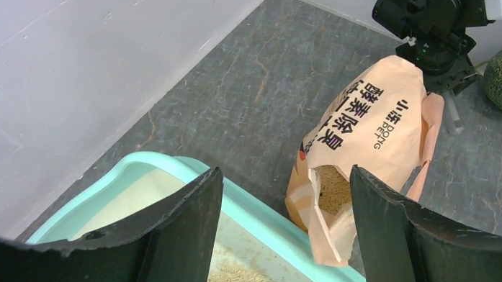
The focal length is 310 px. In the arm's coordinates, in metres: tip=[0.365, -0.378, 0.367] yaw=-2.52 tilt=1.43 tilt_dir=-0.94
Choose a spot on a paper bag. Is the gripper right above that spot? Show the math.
Paper bag: at (375, 132)
Spot straight below the gripper: (304, 255)
Error right in the image ≈ 0.084 m
Error up in the image ≈ 0.119 m
Image right, in the arm's axes = (cos(yaw), sin(yaw)) = (cos(-2.52), sin(-2.52)) = (-0.813, -0.582)
Image up, in the arm's axes = (-sin(yaw), cos(yaw)) = (0.582, -0.813)
Move = error right × image right + error up × image up = 0.084 × (-0.813, -0.582) + 0.119 × (0.582, -0.813) = (0.001, -0.146) m
Target = tip + move = (0.365, -0.378) + (0.001, -0.146) = (0.366, -0.524) m
Distance to move = √(0.001² + (-0.146)²) = 0.146 m
Lined up (within 0.02 m)? 0.146 ≥ 0.02, so no
